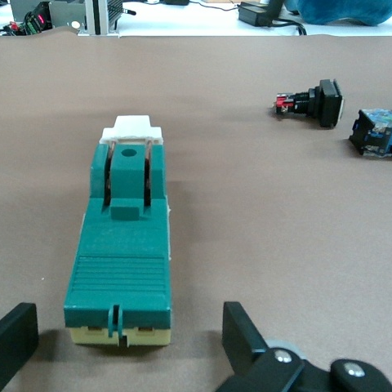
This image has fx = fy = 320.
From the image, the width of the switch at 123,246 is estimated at 1.7 inches.
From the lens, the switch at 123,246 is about 5.7 inches away.
